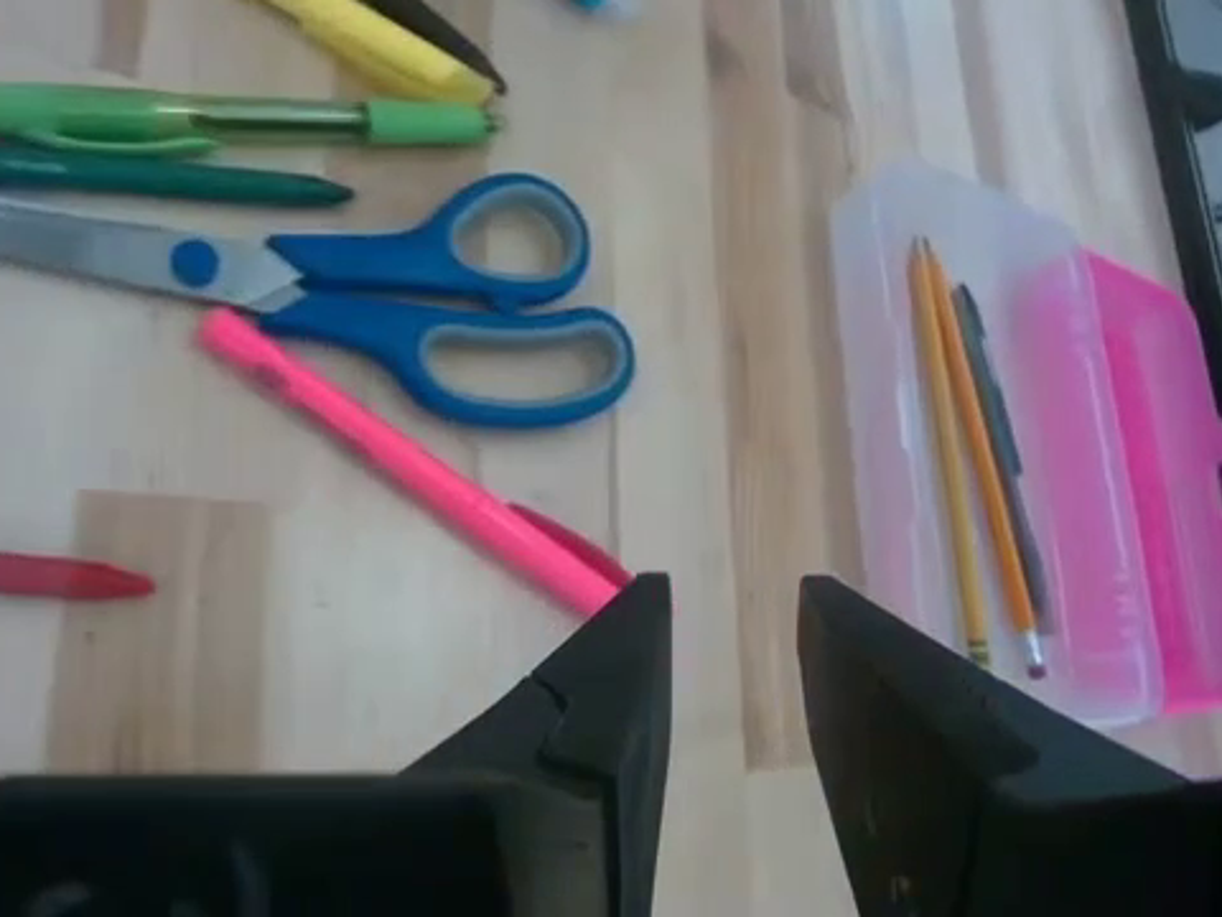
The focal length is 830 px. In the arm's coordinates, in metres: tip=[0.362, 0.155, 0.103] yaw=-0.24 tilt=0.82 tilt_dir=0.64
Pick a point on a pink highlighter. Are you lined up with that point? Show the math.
Pink highlighter: pixel (406, 459)
Spot straight below the gripper: (427, 633)
Gap right in the picture: about -0.011 m
Gap up in the picture: about 0.042 m
Picture right, in the arm's axes = (cos(yaw), sin(yaw)) = (cos(-0.24), sin(-0.24)) = (0.971, -0.238)
Picture up, in the arm's axes = (-sin(yaw), cos(yaw)) = (0.238, 0.971)
Move = gap right * picture right + gap up * picture up = -0.011 * (0.971, -0.238) + 0.042 * (0.238, 0.971) = (-0.001, 0.043) m
Goal = tip + move = (0.362, 0.155) + (-0.001, 0.043) = (0.361, 0.198) m
Length of the move = sqrt((-0.001)^2 + 0.043^2) = 0.043 m
Lined up (within 0.02 m)? 0.043 >= 0.02, so no
